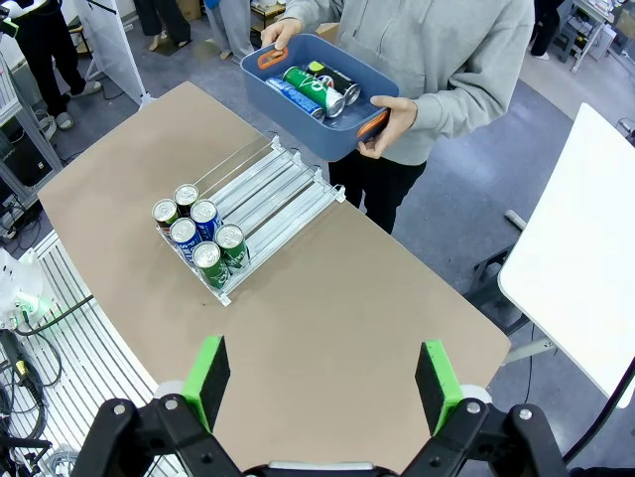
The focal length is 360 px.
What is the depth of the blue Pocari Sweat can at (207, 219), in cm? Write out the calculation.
Physical size ≈ 4.5 cm
Opposite edges: (196, 225), (217, 214)
Size in the image = √((217 - 196)² + (225 - 214)²) = 24 px
Depth = focal length × physical size / size in the image = 360 × 4.5 / 24 = 67.5 cm
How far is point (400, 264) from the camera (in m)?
0.788
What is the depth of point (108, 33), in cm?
154.0
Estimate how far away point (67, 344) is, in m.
0.773
